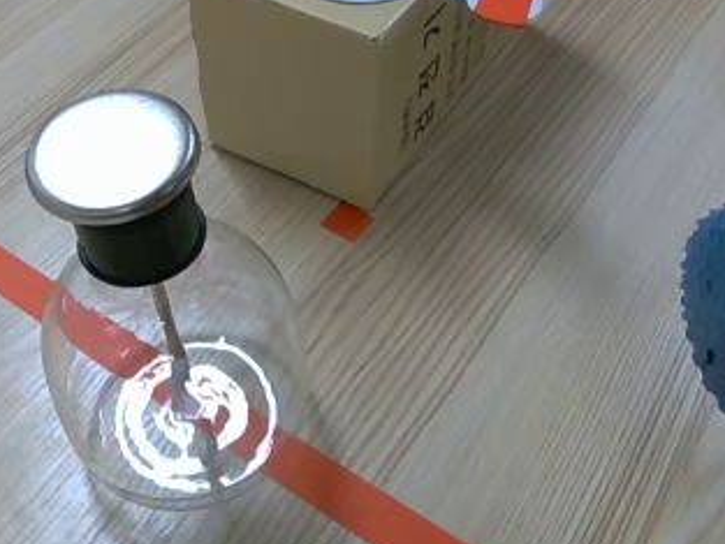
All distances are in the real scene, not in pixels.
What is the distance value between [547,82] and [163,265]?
0.952 feet

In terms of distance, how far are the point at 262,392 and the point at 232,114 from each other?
16.4cm

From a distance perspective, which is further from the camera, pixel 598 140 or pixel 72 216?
pixel 598 140

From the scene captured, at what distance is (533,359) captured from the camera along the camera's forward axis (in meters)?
0.385

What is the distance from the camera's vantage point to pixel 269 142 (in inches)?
16.89

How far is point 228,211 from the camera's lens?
429 millimetres

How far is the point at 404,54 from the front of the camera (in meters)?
0.381

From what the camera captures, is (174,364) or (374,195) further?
(374,195)

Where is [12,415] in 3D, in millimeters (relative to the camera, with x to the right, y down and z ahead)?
(-142, 59, 359)

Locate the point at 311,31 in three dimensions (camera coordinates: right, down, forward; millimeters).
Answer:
(-21, -99, 367)

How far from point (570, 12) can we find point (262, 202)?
0.717 ft

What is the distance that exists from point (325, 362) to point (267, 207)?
0.089m

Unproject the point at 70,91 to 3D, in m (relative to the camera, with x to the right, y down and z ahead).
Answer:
(-0.158, -0.098, 0.475)

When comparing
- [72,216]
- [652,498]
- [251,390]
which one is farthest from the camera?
[652,498]

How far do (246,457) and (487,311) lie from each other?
0.129 metres

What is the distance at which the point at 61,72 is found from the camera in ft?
1.587

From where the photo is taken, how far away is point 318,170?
427mm

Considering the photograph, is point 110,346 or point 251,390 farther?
point 251,390

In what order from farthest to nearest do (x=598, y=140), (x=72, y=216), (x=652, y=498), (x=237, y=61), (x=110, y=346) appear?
1. (x=598, y=140)
2. (x=237, y=61)
3. (x=652, y=498)
4. (x=110, y=346)
5. (x=72, y=216)

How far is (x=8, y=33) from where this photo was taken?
503 mm

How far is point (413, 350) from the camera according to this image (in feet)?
1.265

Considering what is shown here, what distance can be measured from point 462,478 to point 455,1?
0.670ft

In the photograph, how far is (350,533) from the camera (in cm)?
33.9
